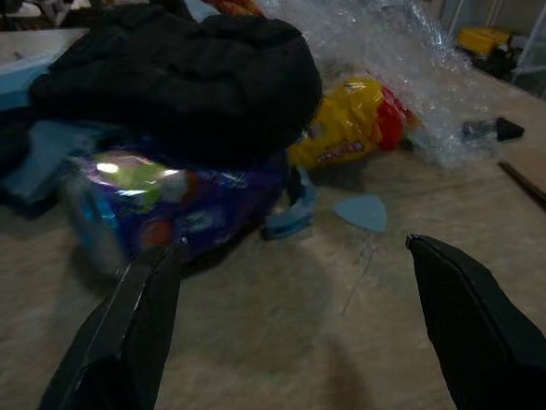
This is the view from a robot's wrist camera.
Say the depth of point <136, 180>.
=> 5.9 in, roughly.
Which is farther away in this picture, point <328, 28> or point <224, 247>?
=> Looks like point <328, 28>.
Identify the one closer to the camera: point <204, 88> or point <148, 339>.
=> Point <148, 339> sits closer.
